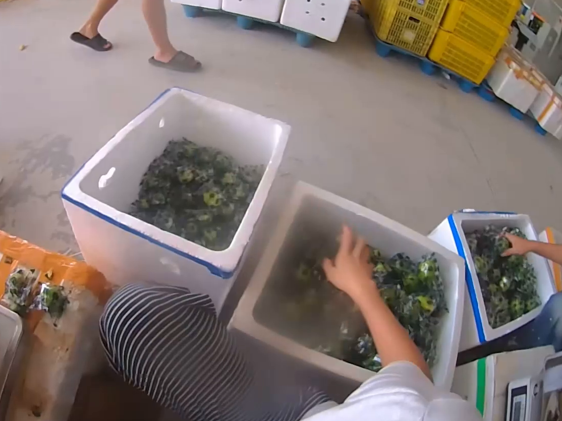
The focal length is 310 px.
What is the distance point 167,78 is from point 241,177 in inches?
31.65

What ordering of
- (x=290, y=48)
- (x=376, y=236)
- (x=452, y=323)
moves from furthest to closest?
(x=290, y=48), (x=376, y=236), (x=452, y=323)

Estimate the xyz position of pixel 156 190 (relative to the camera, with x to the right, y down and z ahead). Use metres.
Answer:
(-0.340, -0.052, 0.808)

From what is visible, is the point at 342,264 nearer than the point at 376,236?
Yes

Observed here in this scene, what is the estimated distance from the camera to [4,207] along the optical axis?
72.5 cm

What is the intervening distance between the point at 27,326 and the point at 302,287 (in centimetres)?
54.4

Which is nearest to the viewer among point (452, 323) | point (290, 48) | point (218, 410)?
point (218, 410)

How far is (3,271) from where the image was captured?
1.329 ft

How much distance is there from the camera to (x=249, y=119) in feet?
2.655

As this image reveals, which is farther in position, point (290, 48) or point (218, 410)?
point (290, 48)

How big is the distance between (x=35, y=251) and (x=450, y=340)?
870mm

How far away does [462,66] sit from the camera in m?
1.727

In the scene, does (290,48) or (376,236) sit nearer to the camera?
(376,236)

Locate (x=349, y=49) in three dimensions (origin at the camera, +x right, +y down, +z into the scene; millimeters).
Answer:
(493, -1030, 1826)

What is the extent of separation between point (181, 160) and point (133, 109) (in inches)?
24.00

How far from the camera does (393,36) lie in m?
1.736

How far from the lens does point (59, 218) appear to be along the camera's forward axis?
0.781 meters

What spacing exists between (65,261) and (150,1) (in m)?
1.138

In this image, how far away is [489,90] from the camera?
1998mm

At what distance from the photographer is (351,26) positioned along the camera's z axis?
1998 mm

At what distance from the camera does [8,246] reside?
0.440m

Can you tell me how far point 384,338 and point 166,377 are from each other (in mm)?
335

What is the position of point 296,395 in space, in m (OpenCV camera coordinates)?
(0.039, 0.301, 0.445)
